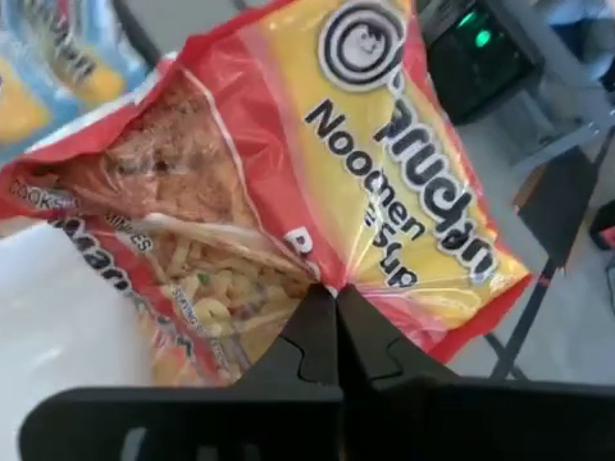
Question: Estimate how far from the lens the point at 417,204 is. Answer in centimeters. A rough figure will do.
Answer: 12 centimeters

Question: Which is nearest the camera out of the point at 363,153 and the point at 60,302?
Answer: The point at 363,153

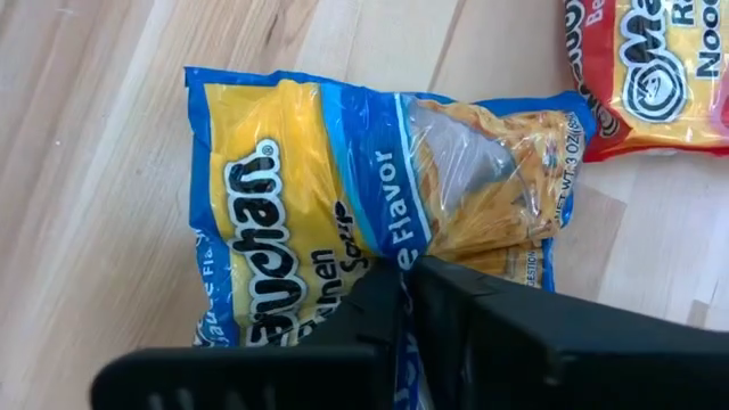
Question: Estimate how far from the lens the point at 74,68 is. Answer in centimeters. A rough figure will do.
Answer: 8 centimeters

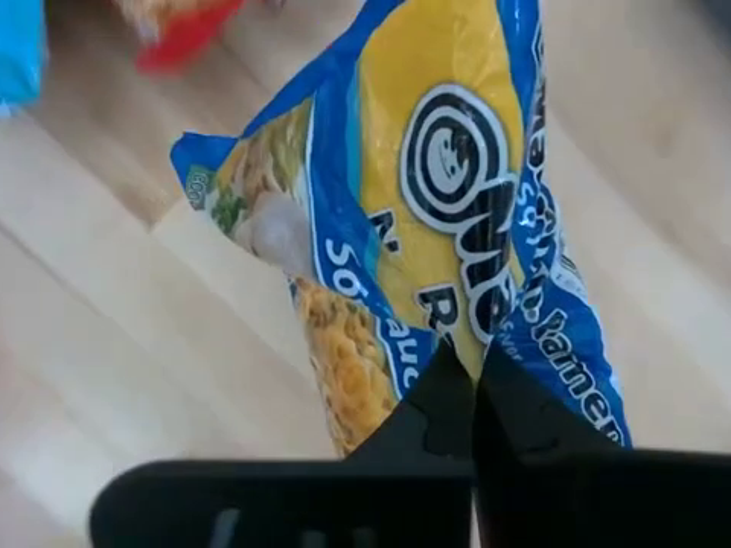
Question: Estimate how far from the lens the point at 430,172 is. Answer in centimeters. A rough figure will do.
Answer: 8 centimeters

